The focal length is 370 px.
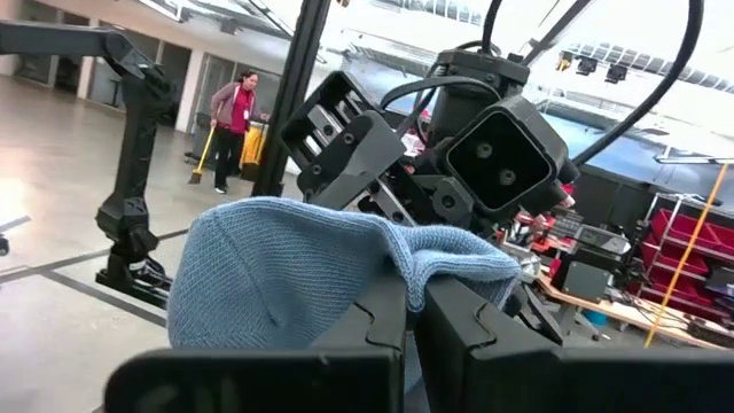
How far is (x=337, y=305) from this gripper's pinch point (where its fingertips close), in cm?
2.2

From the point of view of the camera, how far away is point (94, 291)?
242.1 centimetres

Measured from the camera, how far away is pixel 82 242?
9.634ft

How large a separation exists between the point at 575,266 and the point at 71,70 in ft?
23.391

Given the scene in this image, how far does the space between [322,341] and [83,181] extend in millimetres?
5176

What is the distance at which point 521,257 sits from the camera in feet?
7.863

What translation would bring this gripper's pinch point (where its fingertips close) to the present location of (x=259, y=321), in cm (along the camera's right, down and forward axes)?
(-4.4, 1.6, 0.4)

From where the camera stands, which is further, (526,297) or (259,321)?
(526,297)

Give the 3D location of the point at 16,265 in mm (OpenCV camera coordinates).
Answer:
(-2314, 378, 2407)

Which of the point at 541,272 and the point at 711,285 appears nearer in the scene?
the point at 541,272

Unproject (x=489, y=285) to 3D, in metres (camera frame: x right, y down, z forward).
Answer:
(0.033, 0.021, 0.099)

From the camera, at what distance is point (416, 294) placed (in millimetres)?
84

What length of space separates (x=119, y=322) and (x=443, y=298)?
2666mm

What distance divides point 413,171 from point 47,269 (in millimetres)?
3228

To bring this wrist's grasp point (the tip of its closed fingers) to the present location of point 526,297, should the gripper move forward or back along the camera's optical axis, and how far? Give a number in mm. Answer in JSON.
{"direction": "forward", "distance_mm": 82}

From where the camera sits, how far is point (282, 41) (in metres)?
5.481

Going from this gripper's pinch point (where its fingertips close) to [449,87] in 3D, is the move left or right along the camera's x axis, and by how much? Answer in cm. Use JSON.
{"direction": "right", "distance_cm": 4.4}

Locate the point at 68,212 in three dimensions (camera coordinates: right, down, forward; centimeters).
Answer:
(-273.4, 4.2, 333.1)

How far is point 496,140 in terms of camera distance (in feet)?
0.628

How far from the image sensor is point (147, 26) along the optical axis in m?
5.432

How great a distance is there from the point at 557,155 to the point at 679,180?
5339mm

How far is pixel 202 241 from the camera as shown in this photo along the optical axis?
0.362ft

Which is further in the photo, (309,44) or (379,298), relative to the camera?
(309,44)

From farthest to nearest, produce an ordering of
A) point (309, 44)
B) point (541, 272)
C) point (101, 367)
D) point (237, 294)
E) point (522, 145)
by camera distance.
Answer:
point (541, 272) → point (101, 367) → point (309, 44) → point (522, 145) → point (237, 294)

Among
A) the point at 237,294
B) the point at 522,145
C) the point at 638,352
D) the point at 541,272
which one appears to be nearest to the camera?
the point at 638,352

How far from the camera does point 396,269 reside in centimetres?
9.2

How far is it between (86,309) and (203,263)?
275.2 centimetres
